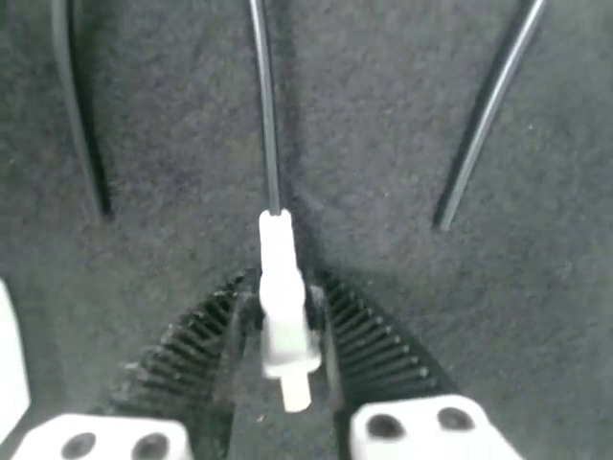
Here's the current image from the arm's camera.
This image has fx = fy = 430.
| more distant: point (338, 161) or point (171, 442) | point (338, 161) |
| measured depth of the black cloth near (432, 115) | 106 mm |
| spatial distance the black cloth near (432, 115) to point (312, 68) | 31 mm |
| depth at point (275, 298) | 114 mm |
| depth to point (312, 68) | 102 mm |
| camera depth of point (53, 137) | 107 mm |
